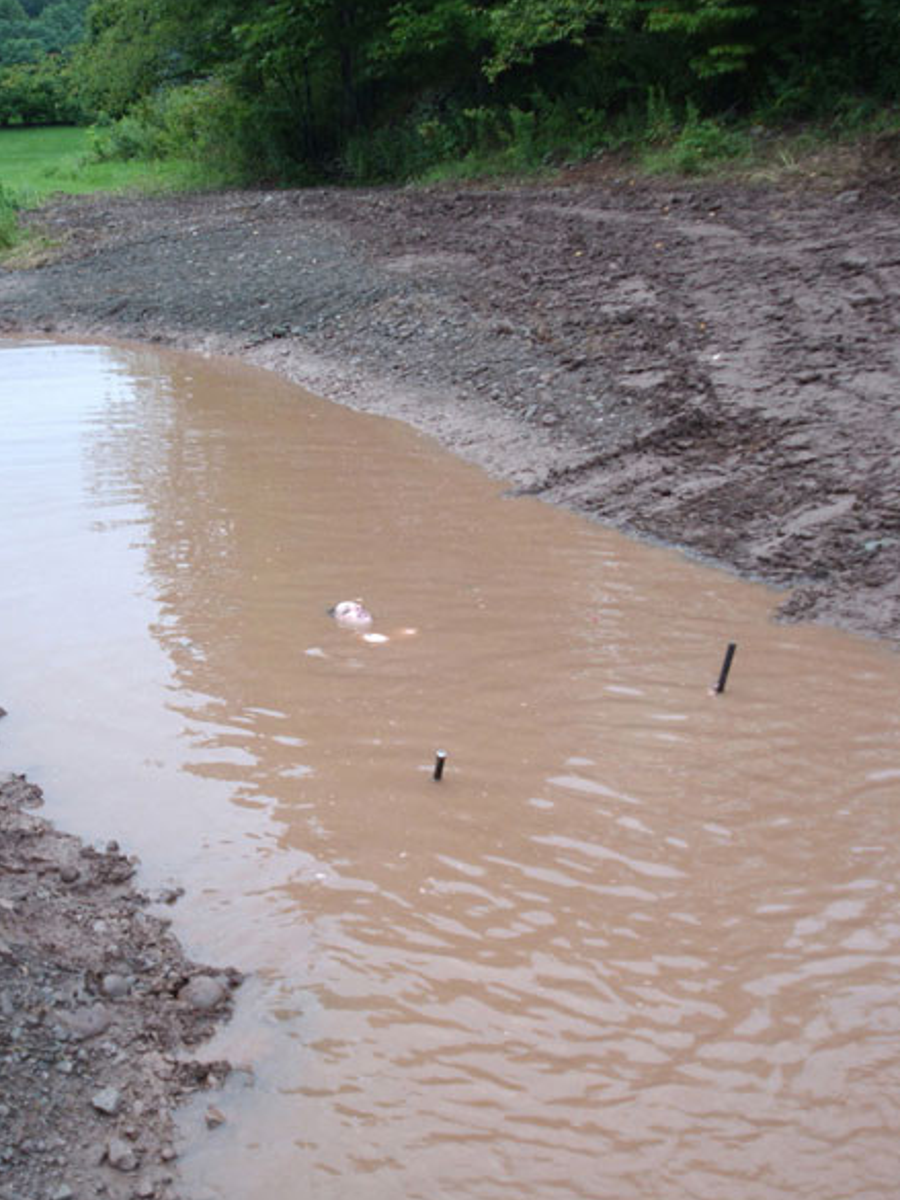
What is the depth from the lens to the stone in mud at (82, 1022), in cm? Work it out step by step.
Edges: (62, 1028), (109, 1018)
True size parallel to the image plane: about 14.6 cm
Size in pixels = sqrt((109 - 62)^2 + (1028 - 1018)^2) = 48 px
Focal length: about 1220 px
Depth = focal length * true size / size in pixels = 1220 * 14.6 / 48 = 371.1 cm
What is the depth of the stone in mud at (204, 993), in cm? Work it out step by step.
Edges: (178, 995), (230, 995)
True size parallel to the image plane: about 16.9 cm
Size in pixels = 230 - 178 = 52 px
Depth = focal length * true size / size in pixels = 1220 * 16.9 / 52 = 396.5 cm
